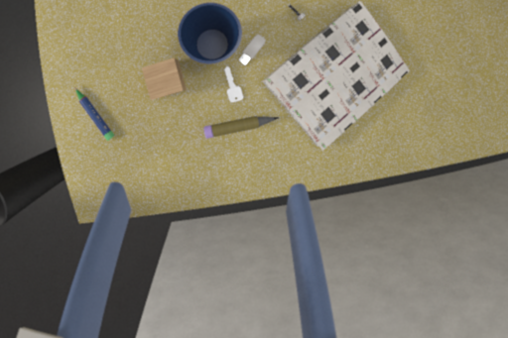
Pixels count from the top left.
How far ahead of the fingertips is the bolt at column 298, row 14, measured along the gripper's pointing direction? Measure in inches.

13.1 inches

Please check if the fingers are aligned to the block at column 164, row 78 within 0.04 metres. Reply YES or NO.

NO

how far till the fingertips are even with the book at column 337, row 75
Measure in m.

0.282 metres

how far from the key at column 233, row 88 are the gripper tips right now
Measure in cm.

29.9 centimetres

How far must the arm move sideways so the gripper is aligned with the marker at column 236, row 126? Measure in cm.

right 1.6 centimetres

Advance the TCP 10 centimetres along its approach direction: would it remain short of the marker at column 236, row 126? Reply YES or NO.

YES

